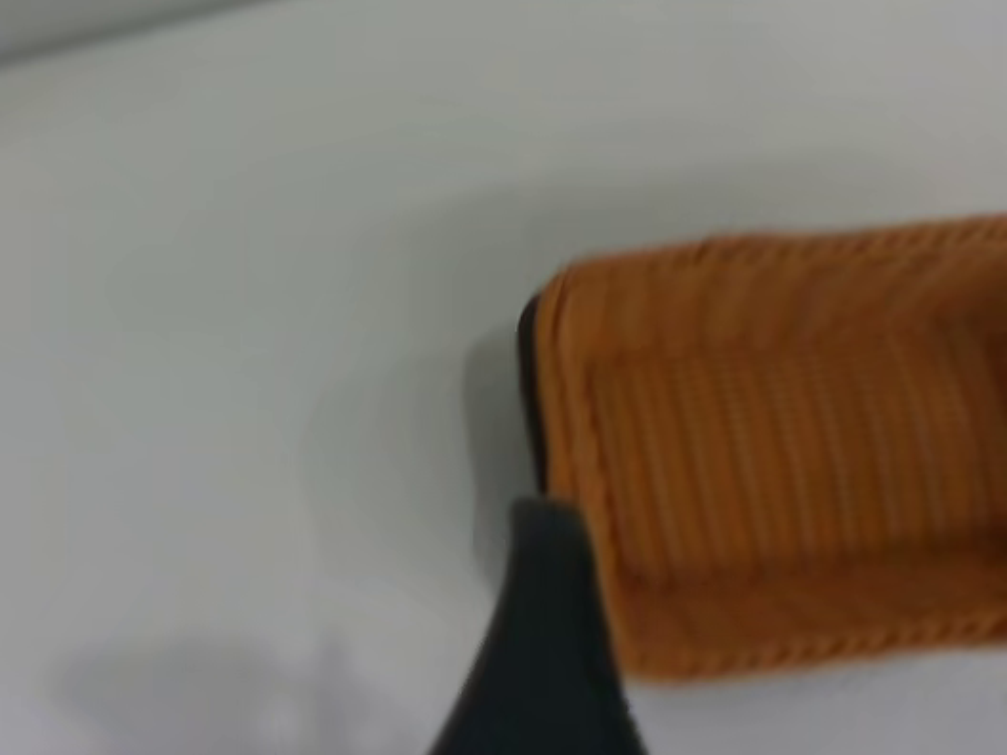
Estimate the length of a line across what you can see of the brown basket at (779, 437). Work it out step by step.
Physical size: about 19.7 cm
Edges: (766, 234), (801, 666)
Size in the image = sqrt((801 - 766)^2 + (666 - 234)^2) = 433 px
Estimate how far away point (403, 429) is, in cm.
66.8
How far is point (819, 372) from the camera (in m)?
0.629
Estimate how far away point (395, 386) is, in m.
0.675
